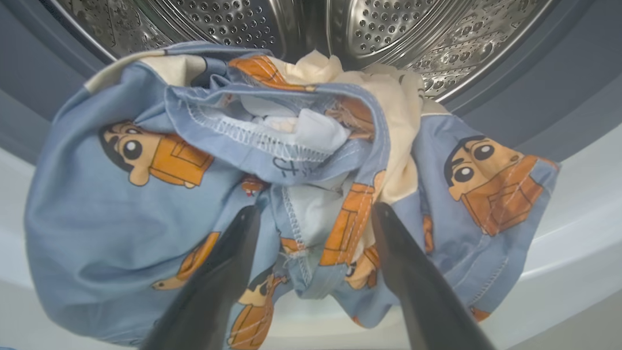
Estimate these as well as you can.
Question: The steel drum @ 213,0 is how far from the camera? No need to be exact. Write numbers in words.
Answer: thirty-eight centimetres

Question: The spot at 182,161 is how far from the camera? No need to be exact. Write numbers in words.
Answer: thirteen centimetres

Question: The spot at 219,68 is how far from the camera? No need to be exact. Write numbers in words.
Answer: fourteen centimetres

